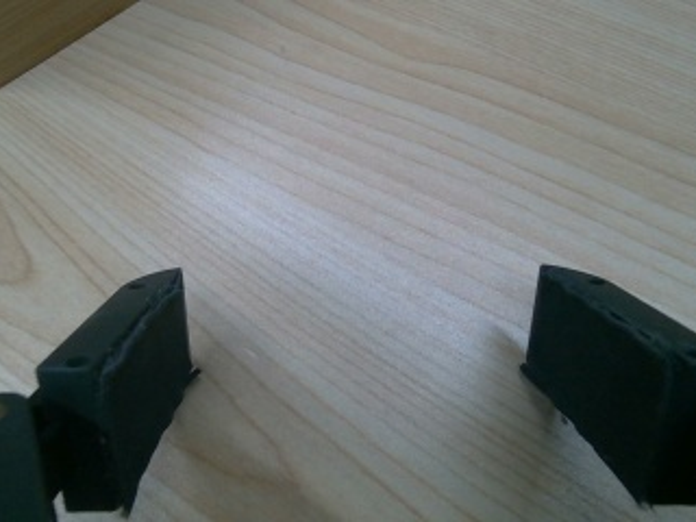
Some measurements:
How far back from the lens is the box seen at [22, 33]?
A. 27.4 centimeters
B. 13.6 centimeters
B
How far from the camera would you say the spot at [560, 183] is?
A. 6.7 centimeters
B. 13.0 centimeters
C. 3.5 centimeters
B
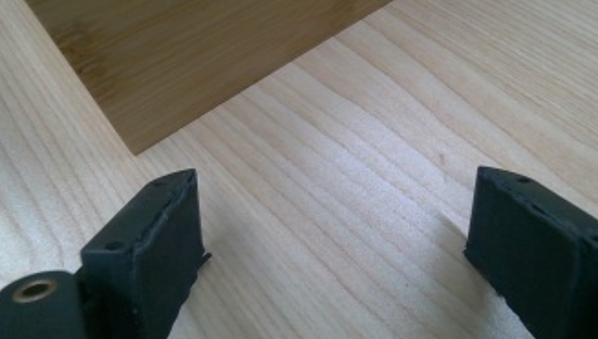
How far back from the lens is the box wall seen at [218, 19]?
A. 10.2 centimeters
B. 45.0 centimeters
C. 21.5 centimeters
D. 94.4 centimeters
A
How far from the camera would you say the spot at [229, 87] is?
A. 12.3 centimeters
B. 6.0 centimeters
A
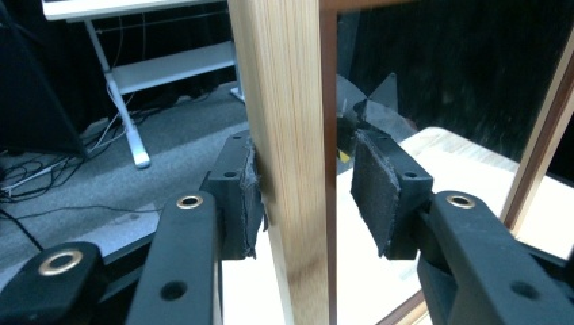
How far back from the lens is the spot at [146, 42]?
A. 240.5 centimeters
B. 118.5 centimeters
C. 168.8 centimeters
C
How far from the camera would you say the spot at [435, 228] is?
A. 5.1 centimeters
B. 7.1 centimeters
B
